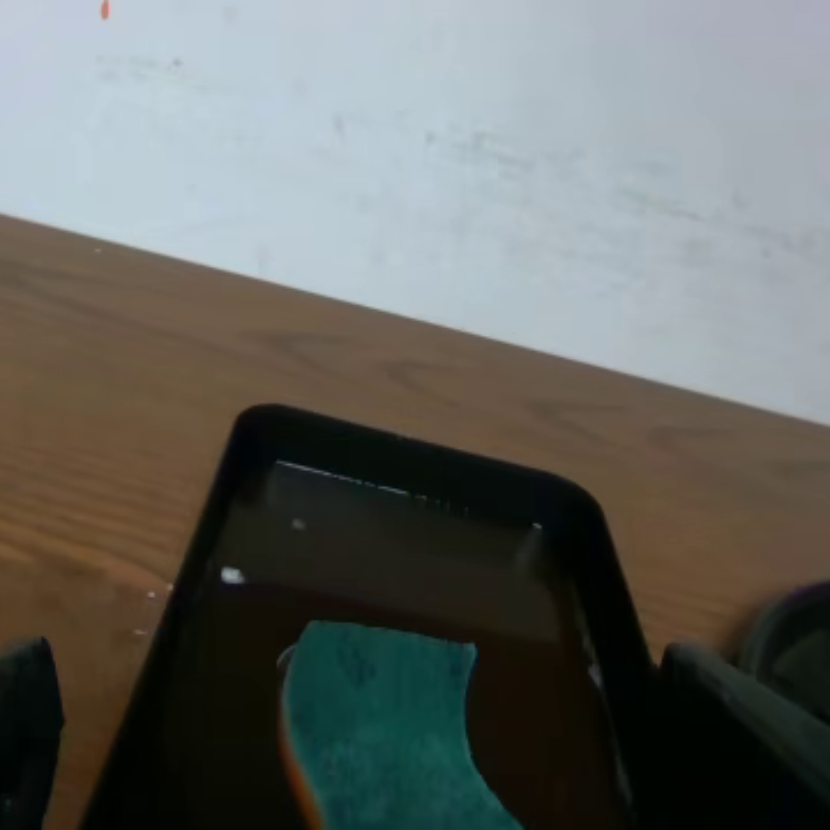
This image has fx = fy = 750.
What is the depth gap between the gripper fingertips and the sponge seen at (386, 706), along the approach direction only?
about 11.6 centimetres
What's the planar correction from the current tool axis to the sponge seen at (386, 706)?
right: 1.2 centimetres; down: 12.9 centimetres
